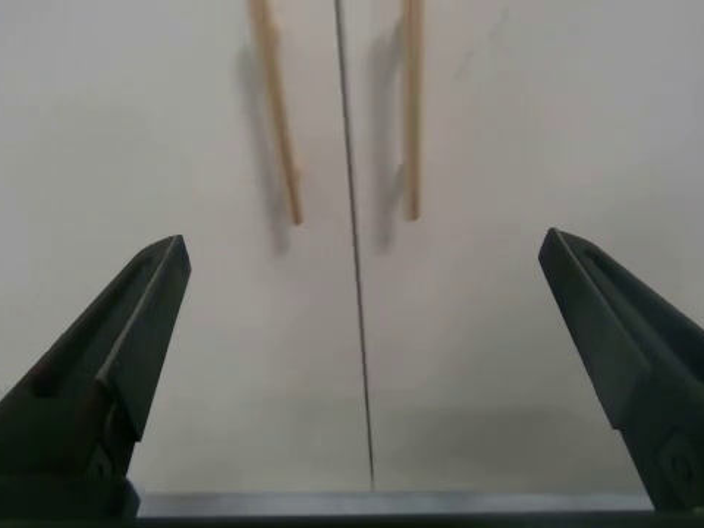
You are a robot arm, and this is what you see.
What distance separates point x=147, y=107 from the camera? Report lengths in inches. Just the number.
11.7
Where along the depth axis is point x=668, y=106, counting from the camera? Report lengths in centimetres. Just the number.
30.7
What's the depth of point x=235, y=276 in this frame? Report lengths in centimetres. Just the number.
39.0
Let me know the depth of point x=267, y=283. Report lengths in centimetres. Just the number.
39.6
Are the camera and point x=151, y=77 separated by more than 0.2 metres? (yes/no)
Yes.
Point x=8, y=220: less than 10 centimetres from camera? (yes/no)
No.
